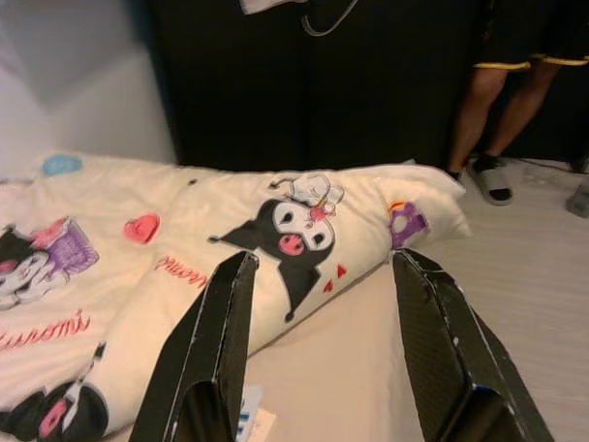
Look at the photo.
Q: Farther one, the spot at pixel x=77, y=68 or the spot at pixel x=187, y=251?
A: The spot at pixel x=77, y=68
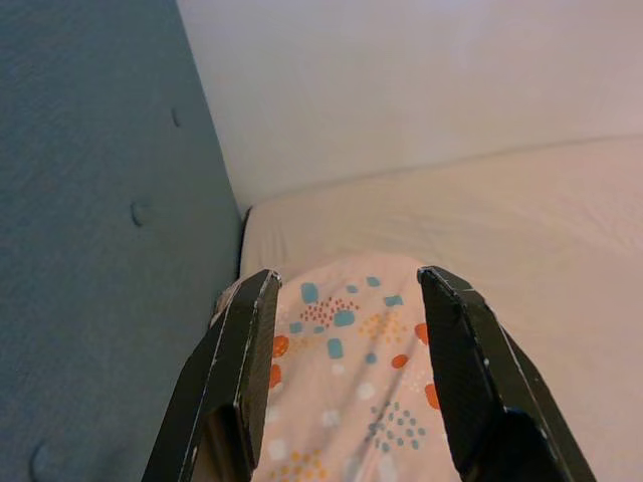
Q: Farther one, the spot at pixel x=242, y=133 or the spot at pixel x=446, y=417?
A: The spot at pixel x=242, y=133
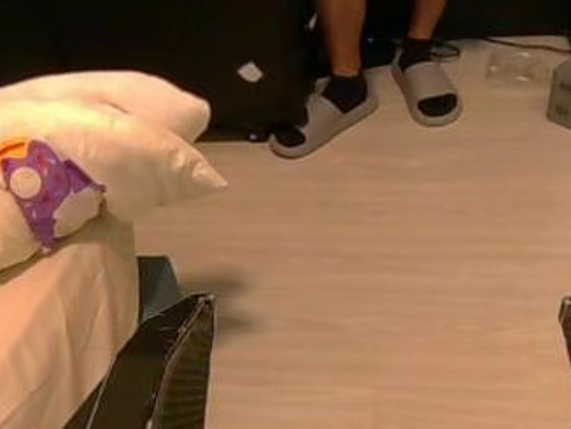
Q: Farther one, the spot at pixel x=351, y=46 or the spot at pixel x=9, y=126?
A: The spot at pixel x=351, y=46
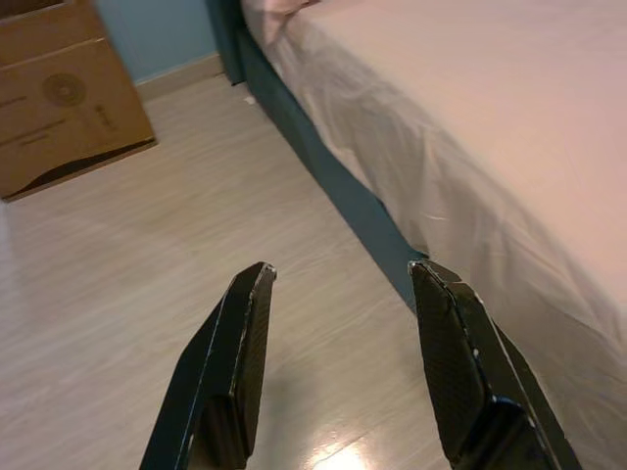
Q: Farther one, the spot at pixel x=123, y=430 or the spot at pixel x=528, y=259?
A: The spot at pixel x=123, y=430
